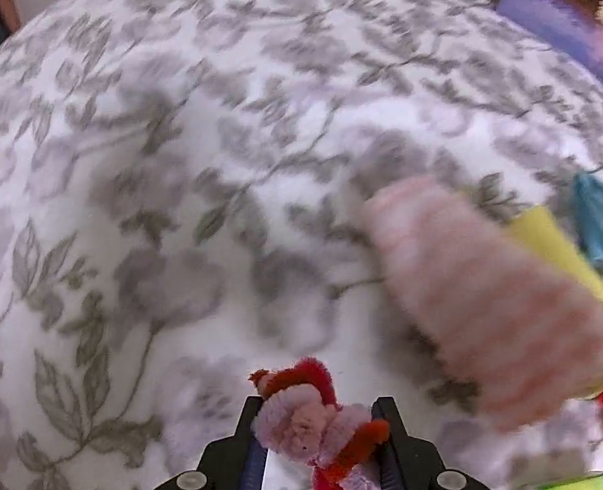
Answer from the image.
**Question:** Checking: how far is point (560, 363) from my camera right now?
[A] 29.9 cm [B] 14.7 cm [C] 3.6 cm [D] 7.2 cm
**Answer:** B

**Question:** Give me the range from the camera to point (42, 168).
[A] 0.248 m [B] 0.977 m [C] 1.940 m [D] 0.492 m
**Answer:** A

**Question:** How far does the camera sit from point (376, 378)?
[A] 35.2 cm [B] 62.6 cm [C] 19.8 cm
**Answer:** C

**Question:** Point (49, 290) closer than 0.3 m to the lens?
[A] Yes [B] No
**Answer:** A

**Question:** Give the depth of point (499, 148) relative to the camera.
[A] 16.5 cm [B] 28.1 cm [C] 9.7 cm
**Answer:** B

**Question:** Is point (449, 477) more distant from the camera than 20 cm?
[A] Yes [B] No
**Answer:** B

